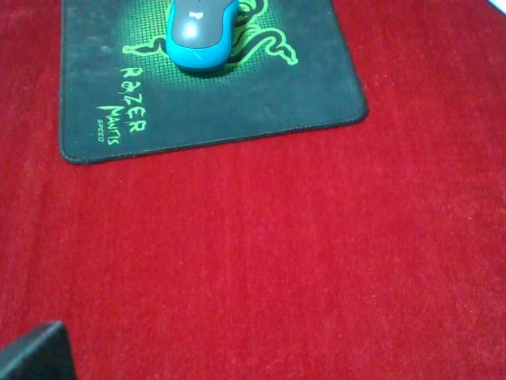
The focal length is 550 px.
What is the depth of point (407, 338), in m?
0.358
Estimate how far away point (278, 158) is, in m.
0.428
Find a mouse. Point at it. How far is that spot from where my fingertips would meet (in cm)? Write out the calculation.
Where the fingertips would meet: pixel (296, 353), depth ≈ 12.4 cm
Mouse: pixel (201, 24), depth ≈ 45.0 cm
Forward = object depth − fingertip depth = 45.0 − 12.4 = 32.6 cm
Right of the fingertips ≈ -6.9 cm
Down from the fingertips ≈ -18.9 cm
Distance = √(forward² + right² + down²) = √(32.6² + (-6.9)² + (-18.9)²) = 38.3 cm
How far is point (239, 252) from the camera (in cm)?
38.7
